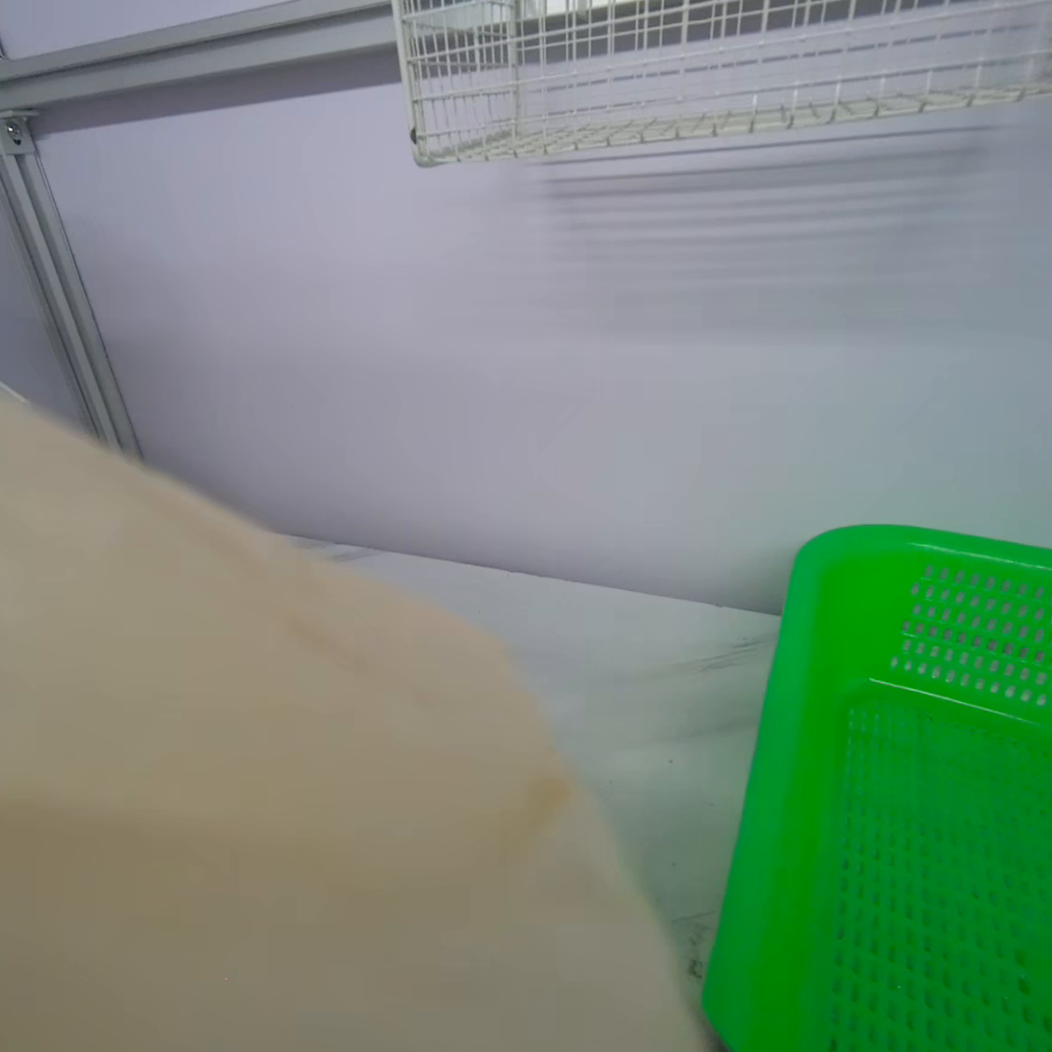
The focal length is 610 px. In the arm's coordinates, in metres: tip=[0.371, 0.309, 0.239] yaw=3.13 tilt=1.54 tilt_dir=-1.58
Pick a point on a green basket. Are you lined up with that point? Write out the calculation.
Green basket: at (1032, 881)
Going straight down, the gripper lands: below the picture
Offset right in the picture ≈ 0.258 m
Offset up in the picture ≈ 0.118 m
Picture right, in the arm's axes = (cos(yaw), sin(yaw)) = (cos(3.13), sin(3.13)) = (-1.000, 0.012)
Picture up, in the arm's axes = (-sin(yaw), cos(yaw)) = (-0.012, -1.000)
Move = offset right · picture right + offset up · picture up = 0.258 · (-1.000, 0.012) + 0.118 · (-0.012, -1.000) = (-0.259, -0.115) m
Goal = tip + move = (0.371, 0.309) + (-0.259, -0.115) = (0.112, 0.194) m
Distance to move = √((-0.259)² + (-0.115)²) = 0.283 m
Lined up (within 0.02 m)? 0.283 ≥ 0.02, so no
